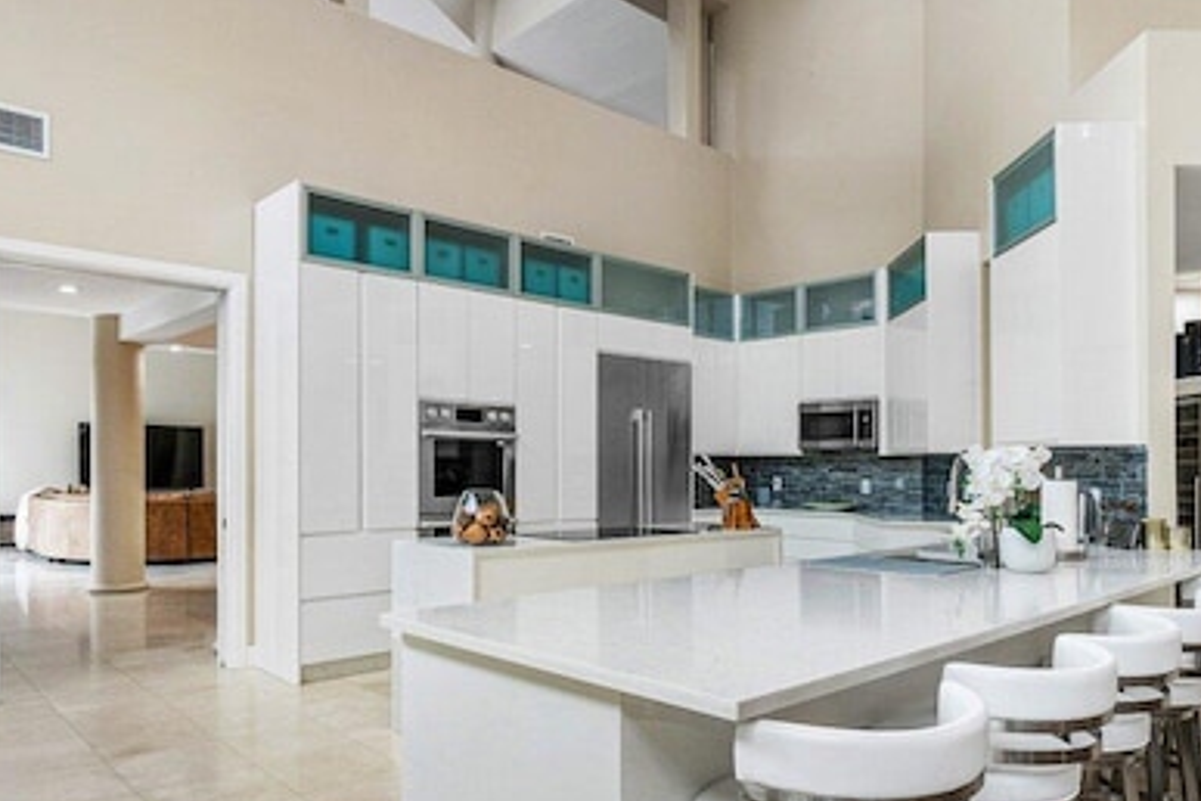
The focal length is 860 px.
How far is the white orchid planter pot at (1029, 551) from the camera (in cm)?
301.6
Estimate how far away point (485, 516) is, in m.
3.82
